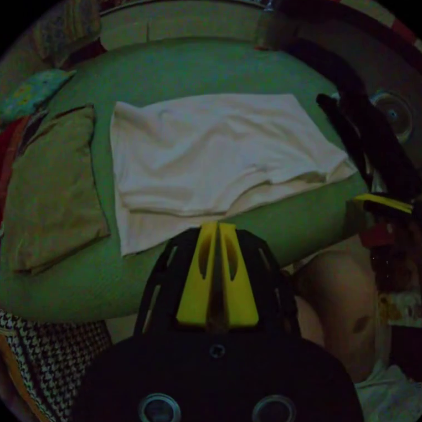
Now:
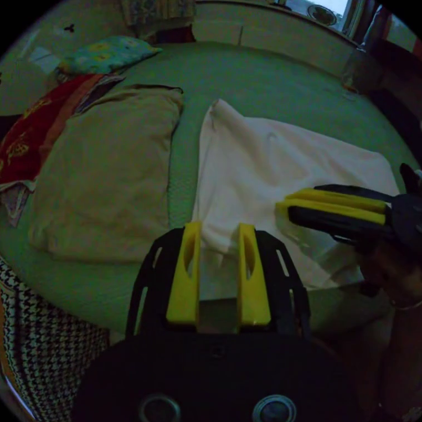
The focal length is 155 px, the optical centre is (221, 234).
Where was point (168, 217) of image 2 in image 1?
[99, 203]
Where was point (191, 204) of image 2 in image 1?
[113, 186]
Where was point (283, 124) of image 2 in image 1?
[177, 99]
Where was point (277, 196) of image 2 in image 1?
[174, 154]
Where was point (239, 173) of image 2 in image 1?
[141, 150]
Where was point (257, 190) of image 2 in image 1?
[157, 157]
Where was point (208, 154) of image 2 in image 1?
[117, 146]
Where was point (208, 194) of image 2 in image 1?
[120, 173]
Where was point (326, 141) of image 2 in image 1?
[221, 98]
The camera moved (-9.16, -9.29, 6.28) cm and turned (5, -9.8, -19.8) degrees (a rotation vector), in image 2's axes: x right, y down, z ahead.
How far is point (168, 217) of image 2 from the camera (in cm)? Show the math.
Match in image 1: (99, 203)
Lens distortion: too large to triangulate
Depth by eye ≈ 26.4 cm
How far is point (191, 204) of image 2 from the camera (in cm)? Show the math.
Match in image 1: (113, 186)
Lens distortion: too large to triangulate
Depth by eye ≈ 27.5 cm
